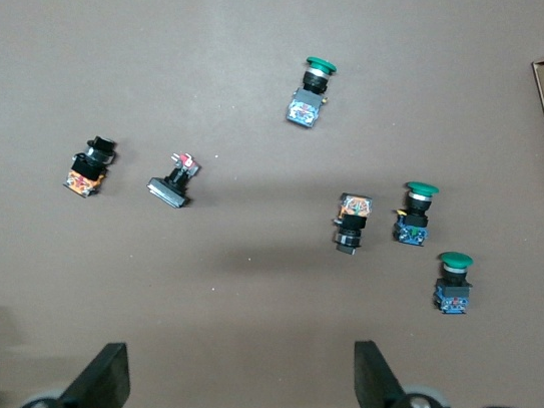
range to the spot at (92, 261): 53.2 cm
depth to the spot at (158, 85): 49.3 cm
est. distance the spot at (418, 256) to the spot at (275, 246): 19.7 cm
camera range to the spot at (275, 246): 53.0 cm
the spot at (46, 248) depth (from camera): 52.8 cm
